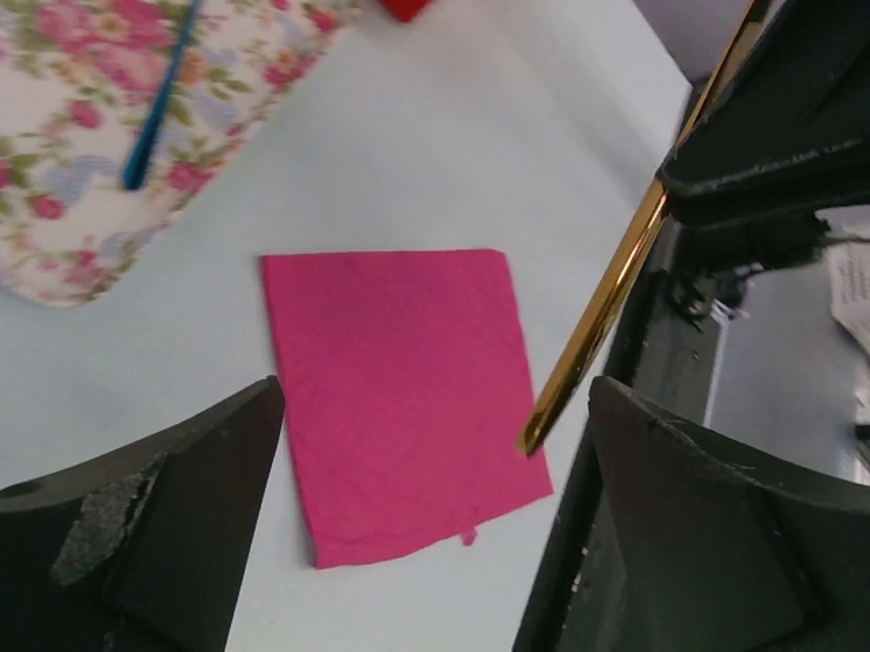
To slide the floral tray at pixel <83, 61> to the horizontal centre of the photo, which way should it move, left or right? Right.
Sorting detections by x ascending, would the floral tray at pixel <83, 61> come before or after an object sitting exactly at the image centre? Before.
